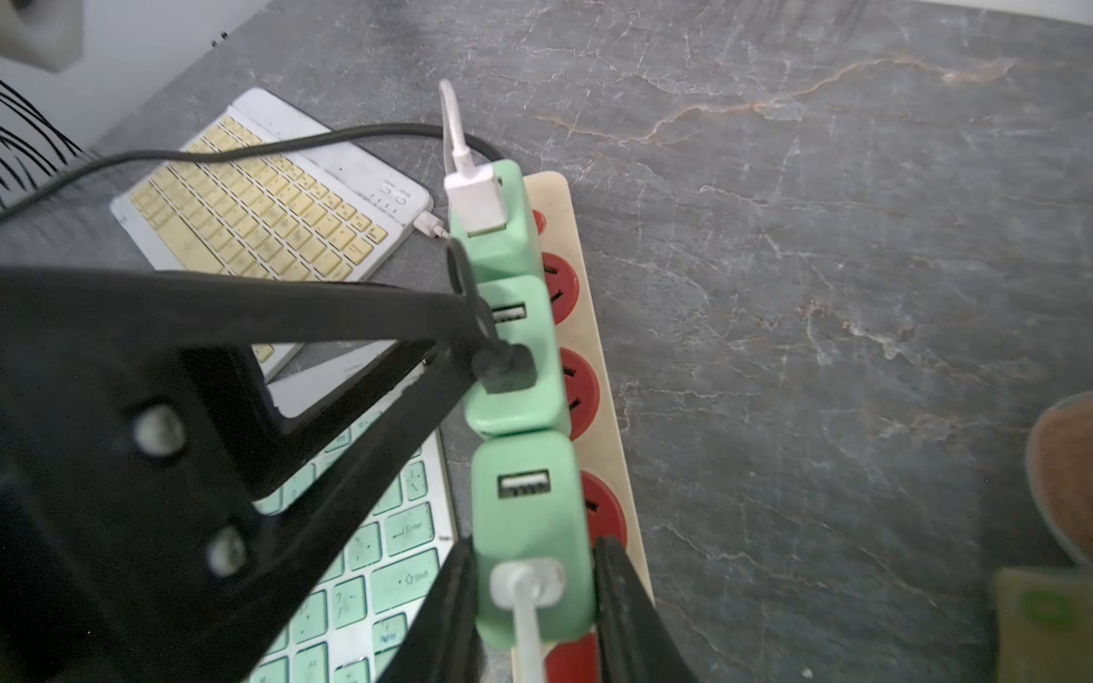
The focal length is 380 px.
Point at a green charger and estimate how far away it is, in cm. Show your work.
Position in the image: (529, 522)
Edges: (473, 544), (587, 533)
Size in the image = sqrt((587 - 473)^2 + (544 - 533)^2) = 115 px
True size: about 2.5 cm
Distance from the camera = focal length * true size / size in the image = 380 * 2.5 / 115 = 8.3 cm
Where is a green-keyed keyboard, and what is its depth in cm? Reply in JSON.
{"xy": [343, 636], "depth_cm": 14.9}
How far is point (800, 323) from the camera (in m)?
0.169
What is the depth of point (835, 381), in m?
0.157
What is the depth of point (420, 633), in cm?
6.5
